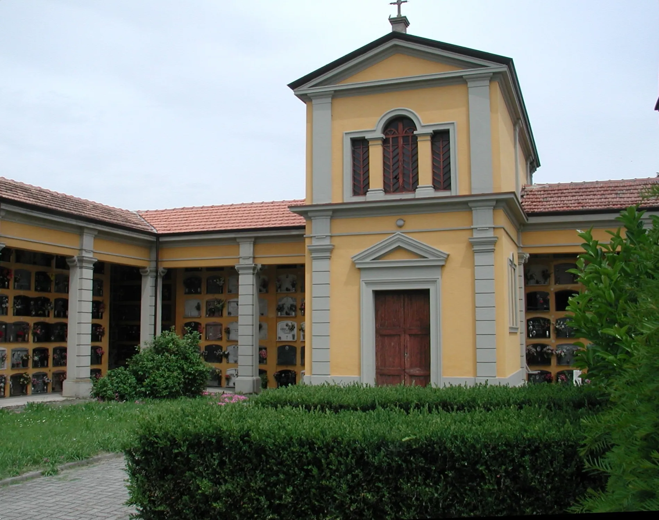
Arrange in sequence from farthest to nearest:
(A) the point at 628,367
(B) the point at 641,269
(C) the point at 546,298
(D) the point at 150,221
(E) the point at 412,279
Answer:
(D) the point at 150,221 > (C) the point at 546,298 > (E) the point at 412,279 > (B) the point at 641,269 > (A) the point at 628,367

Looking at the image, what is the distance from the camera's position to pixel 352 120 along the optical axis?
13.1 metres

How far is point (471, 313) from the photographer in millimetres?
11977

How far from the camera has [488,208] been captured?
39.3 ft

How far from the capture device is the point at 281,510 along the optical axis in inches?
197

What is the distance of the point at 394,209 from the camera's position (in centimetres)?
1259

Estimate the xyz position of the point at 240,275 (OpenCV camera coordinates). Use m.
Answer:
(-2.29, 0.39, 16.36)

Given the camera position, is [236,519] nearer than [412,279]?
Yes

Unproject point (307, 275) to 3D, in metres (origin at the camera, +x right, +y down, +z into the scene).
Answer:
(-0.45, 0.32, 13.10)

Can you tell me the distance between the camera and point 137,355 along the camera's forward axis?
15.1 m

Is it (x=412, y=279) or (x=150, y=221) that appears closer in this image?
(x=412, y=279)

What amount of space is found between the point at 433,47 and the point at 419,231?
3.64 metres

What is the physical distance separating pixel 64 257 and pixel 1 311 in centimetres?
223

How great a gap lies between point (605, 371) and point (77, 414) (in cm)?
936

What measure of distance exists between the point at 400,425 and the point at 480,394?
2.28 m

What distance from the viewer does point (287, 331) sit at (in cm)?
1692

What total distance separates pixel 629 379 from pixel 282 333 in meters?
14.3

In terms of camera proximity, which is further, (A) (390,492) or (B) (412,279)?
(B) (412,279)

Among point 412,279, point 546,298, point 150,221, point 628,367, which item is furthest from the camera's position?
point 150,221

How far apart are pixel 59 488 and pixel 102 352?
384 inches

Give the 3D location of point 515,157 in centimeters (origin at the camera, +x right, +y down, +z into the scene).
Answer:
(434, -240, 1486)

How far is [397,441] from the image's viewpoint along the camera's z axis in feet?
15.5

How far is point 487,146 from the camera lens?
12203 mm
